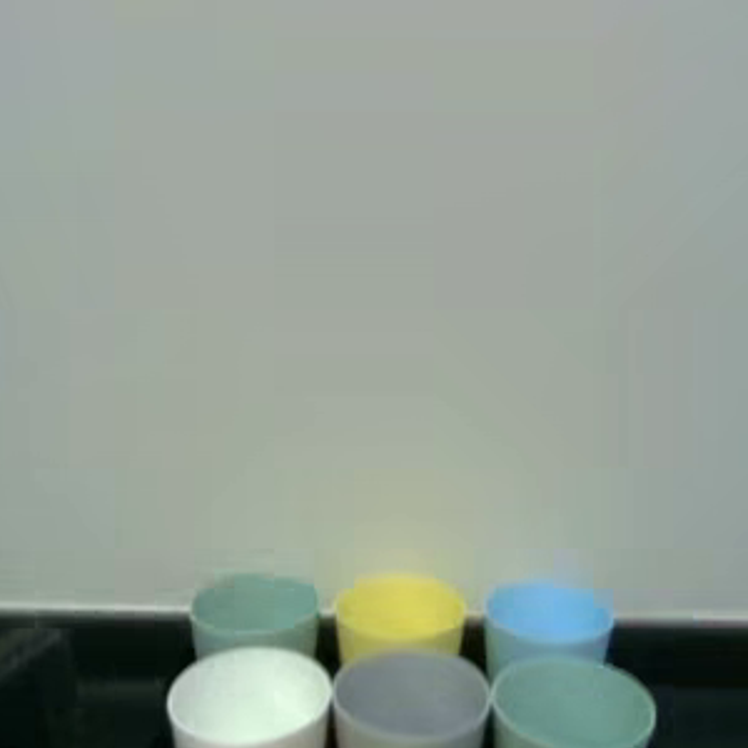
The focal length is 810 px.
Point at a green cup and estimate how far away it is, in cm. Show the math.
Pixel: (253, 612)
Endpoints: (190, 616), (317, 613)
Size in pixels = sqrt((317 - 190)**2 + (616 - 613)**2) = 127 px
Actual size ~ 7.2 cm
Depth = focal length * actual size / size in pixels = 810 * 7.2 / 127 = 45.9 cm
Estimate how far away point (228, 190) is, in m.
0.452
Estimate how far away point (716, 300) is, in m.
0.481
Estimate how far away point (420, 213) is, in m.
0.460
